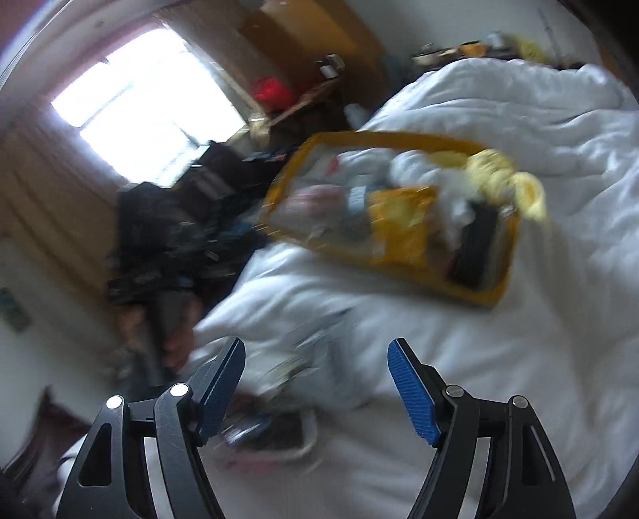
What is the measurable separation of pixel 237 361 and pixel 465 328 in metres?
0.168

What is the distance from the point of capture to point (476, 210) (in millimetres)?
176

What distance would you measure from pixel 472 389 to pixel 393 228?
0.502ft

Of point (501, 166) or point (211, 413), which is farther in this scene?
point (501, 166)

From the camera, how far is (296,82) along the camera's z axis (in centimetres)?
197.2

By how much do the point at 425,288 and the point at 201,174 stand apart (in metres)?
1.794

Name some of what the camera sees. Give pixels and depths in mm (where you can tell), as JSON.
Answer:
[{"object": "box", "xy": [495, 298], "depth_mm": 158}, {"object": "duvet", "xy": [519, 359], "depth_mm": 135}, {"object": "bright window", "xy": [139, 107]}, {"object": "yellow cloth", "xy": [507, 175], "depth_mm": 162}]

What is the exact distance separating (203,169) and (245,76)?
1.094 m

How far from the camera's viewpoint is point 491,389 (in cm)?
13.1

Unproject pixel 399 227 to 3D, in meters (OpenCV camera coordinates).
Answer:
(0.075, -0.044, 0.210)

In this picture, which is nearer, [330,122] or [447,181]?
[447,181]

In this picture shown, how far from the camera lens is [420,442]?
0.453 feet

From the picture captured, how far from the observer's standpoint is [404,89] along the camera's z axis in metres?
0.715

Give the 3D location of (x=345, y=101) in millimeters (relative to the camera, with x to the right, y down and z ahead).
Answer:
(245, -1462, 1681)

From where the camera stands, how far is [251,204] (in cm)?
148.5

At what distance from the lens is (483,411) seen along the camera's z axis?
0.197 ft

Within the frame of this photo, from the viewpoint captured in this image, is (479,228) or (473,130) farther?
(473,130)

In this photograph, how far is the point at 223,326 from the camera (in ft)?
0.958
